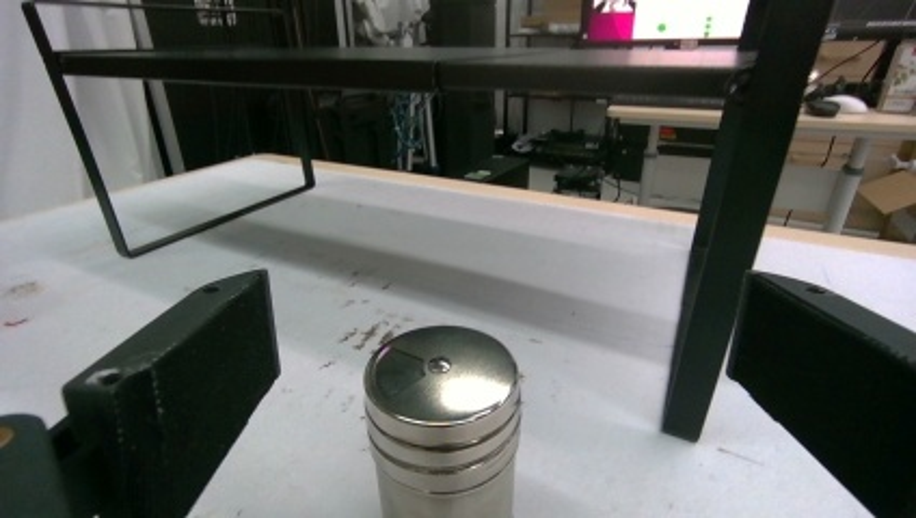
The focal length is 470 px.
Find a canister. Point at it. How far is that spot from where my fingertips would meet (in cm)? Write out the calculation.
Where the fingertips would meet: at (494, 293), depth ≈ 11.2 cm
Canister: at (443, 421), depth ≈ 10.5 cm
Forward = object depth - fingertip depth = 10.5 - 11.2 = -0.7 cm
Right of the fingertips ≈ -1.2 cm
Down from the fingertips ≈ 2.8 cm
Total distance = √(forward² + right² + down²) = √((-0.7)² + (-1.2)² + 2.8²) = 3.1 cm
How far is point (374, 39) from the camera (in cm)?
250.1
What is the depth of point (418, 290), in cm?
31.7
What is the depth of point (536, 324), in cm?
27.9
